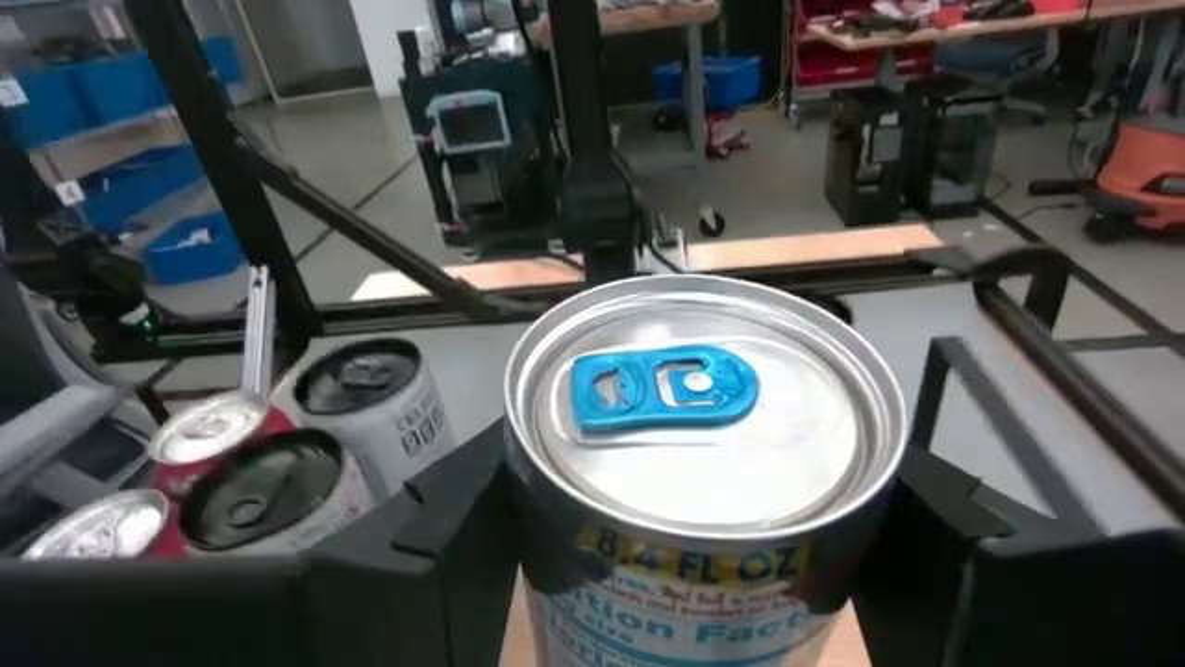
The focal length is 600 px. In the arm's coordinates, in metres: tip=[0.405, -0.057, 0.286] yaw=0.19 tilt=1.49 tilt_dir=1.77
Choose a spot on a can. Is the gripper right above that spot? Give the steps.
Can: at (706, 404)
Going straight down, the gripper lands at: (651, 438)
Error right in the picture ~ 0.007 m
Error up in the picture ~ -0.023 m (measured in the arm's xy plane; from this camera angle, the point appears above the landing spot)
Picture right, in the arm's axes = (cos(yaw), sin(yaw)) = (cos(0.19), sin(0.19)) = (0.982, 0.189)
Picture up, in the arm's axes = (-sin(yaw), cos(yaw)) = (-0.189, 0.982)
Move = error right * picture right + error up * picture up = 0.007 * (0.982, 0.189) + (-0.023) * (-0.189, 0.982) = (0.011, -0.021) m
Goal = tip + move = (0.405, -0.057) + (0.011, -0.021) = (0.416, -0.078) m
Distance to move = sqrt(0.011**2 + (-0.021)**2) = 0.024 m
Lined up (within 0.02 m)? 0.024 >= 0.02, so no
